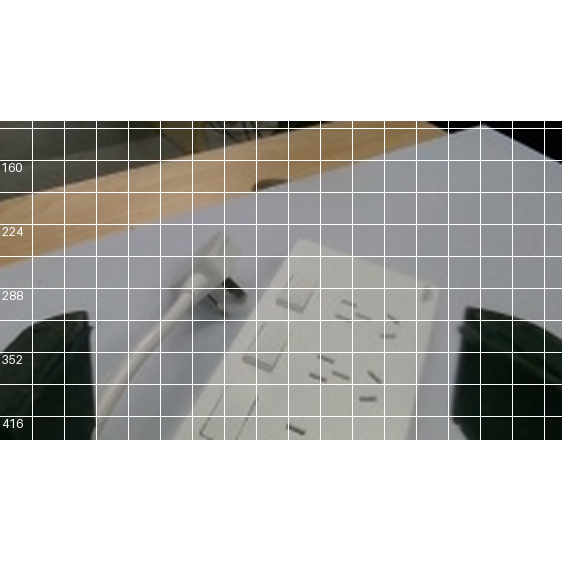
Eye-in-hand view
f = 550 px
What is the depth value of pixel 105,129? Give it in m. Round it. It's roughly 1.82 metres from the lens.
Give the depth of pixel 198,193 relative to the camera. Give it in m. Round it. I'd estimate 0.43 metres.
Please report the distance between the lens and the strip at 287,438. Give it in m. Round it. Depth: 0.22 metres.
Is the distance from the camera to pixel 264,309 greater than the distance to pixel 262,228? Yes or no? no
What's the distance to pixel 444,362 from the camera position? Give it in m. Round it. Depth: 0.31 metres.
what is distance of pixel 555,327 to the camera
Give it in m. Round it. I'd estimate 0.35 metres.
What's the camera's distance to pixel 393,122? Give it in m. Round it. It's about 0.60 metres away.
